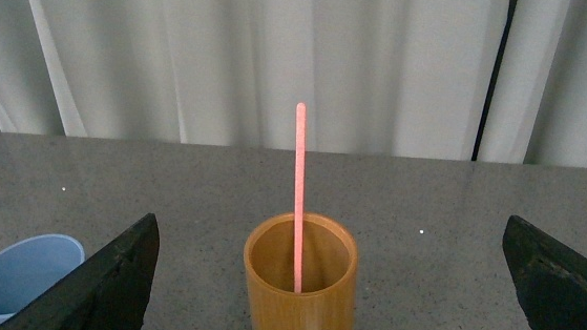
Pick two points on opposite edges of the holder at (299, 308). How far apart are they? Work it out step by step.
Actual size ≈ 7.1 cm
Opposite edges: (249, 296), (354, 296)
Size in pixels = 354 − 249 = 105 px
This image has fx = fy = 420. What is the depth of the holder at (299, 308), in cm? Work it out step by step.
Depth = focal length × actual size / size in pixels = 420 × 7.1 / 105 = 28.4 cm
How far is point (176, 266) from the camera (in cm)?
44.8
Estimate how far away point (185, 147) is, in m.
0.662
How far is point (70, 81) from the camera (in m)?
0.635
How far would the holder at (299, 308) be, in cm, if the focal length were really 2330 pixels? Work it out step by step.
Depth = focal length × actual size / size in pixels = 2330 × 7.1 / 105 = 157.6 cm
